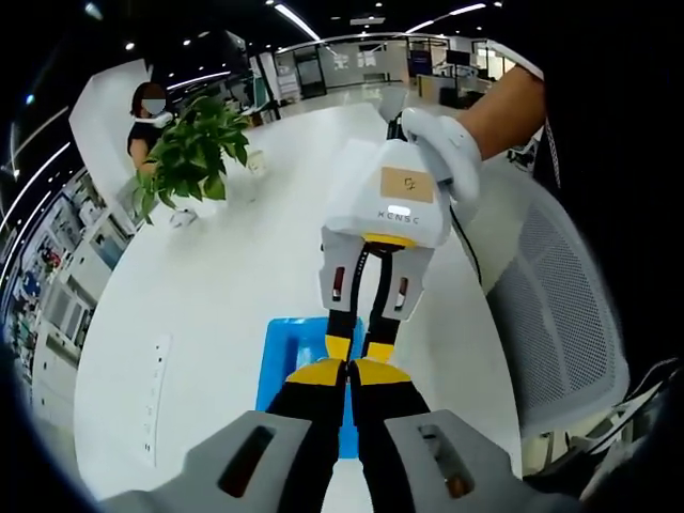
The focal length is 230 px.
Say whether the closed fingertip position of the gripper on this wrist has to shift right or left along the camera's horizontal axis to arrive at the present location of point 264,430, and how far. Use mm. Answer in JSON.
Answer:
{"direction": "left", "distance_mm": 28}

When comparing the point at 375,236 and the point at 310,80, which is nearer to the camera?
the point at 375,236

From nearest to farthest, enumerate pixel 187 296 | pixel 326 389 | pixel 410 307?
pixel 326 389 → pixel 410 307 → pixel 187 296

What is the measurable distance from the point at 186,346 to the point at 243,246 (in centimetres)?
25.2

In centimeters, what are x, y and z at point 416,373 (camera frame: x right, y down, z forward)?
(8.8, 14.6, 25.1)

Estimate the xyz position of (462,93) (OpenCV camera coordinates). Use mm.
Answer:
(2552, -3652, 3521)

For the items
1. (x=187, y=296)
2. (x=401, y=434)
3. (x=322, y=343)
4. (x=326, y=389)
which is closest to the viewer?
(x=401, y=434)

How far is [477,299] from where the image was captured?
0.300 metres

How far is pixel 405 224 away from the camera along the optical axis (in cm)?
9.8

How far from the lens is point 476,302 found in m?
0.297

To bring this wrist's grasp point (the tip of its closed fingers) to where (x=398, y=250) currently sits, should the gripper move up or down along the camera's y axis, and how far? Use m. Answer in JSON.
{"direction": "up", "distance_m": 0.064}

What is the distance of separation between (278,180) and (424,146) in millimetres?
635

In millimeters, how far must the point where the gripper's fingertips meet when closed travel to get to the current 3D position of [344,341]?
58

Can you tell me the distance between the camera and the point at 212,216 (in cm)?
59.2

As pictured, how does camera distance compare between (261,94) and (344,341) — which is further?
(261,94)

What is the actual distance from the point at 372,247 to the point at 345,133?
89.5 cm

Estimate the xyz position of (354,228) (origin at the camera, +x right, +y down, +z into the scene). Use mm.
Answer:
(3, -14, 107)

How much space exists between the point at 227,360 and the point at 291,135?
1071 mm

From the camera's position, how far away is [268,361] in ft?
0.805

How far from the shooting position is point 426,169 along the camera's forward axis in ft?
0.326

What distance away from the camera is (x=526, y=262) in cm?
27.9

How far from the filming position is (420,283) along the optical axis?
0.170 m

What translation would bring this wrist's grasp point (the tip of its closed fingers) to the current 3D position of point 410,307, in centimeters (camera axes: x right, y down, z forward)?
(4.7, -2.0, 5.7)

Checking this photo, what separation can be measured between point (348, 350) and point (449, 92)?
543.7 centimetres

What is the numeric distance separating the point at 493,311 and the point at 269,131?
1423 millimetres

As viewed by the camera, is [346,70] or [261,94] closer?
[261,94]

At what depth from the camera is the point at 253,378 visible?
0.273 m
